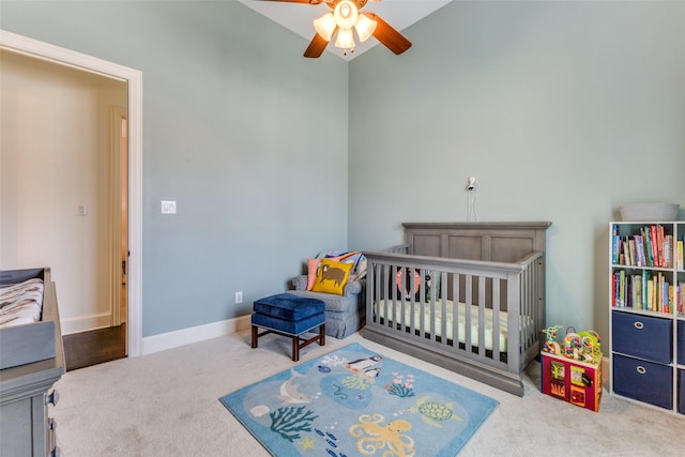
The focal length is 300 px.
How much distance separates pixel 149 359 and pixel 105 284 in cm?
138

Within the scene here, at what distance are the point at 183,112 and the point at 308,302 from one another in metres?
2.06

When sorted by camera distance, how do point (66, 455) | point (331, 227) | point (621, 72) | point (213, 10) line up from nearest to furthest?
1. point (66, 455)
2. point (621, 72)
3. point (213, 10)
4. point (331, 227)

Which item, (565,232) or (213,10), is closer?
(565,232)

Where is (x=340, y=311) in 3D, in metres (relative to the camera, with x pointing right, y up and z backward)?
(-0.02, -0.81, -2.87)

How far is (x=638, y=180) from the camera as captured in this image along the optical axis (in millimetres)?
2045

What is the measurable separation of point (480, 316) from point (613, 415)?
2.81 feet

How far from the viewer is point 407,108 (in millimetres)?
3406

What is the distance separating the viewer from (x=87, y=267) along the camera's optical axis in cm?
315

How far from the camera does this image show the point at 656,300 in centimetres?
182

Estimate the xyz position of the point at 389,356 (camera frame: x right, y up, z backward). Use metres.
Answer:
(0.39, -1.08, -2.49)

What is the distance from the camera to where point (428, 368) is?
2289mm

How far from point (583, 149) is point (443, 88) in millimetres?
1421

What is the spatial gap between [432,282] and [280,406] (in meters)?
1.33

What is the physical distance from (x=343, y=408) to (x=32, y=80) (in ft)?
12.9

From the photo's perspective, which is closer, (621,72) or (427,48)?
(621,72)

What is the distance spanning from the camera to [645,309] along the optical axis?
185cm

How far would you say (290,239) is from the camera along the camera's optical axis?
353 cm

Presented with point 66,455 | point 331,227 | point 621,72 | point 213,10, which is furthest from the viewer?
point 331,227

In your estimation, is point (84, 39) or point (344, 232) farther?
point (344, 232)

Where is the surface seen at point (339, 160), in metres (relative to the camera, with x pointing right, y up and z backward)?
(-0.04, 0.94, -4.07)

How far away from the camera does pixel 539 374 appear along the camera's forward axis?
2232mm

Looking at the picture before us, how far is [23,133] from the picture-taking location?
2732 millimetres
